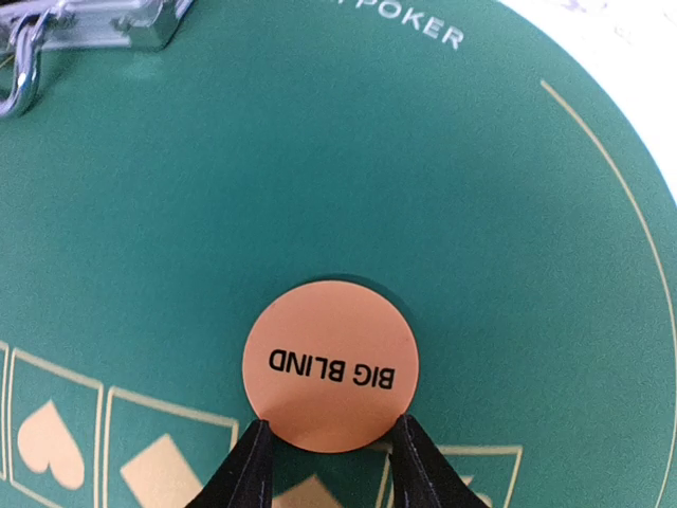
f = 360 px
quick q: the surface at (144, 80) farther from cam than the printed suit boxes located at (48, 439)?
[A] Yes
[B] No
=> A
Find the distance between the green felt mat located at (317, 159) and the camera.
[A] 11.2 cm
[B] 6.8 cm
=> A
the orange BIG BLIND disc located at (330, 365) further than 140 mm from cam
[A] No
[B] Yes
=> A
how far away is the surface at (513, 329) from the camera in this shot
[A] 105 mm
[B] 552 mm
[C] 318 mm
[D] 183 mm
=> A
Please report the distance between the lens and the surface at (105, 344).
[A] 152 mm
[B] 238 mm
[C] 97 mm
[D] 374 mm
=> C
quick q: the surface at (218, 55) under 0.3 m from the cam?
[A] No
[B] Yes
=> B
